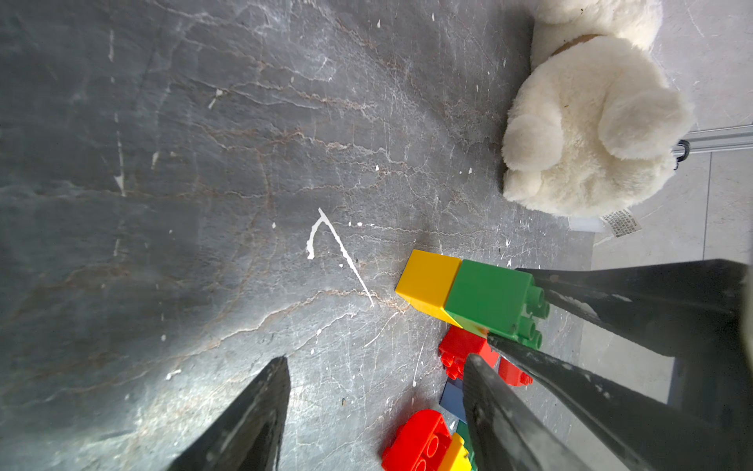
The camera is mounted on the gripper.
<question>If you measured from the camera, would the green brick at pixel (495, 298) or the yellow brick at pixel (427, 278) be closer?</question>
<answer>green brick</answer>
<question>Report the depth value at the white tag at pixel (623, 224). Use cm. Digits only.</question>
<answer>27.2</answer>
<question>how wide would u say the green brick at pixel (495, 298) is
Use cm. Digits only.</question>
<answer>3.3</answer>
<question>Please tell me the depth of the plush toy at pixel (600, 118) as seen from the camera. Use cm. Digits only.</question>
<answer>22.6</answer>
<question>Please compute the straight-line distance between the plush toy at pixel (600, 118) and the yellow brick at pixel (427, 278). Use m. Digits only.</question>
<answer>0.205</answer>
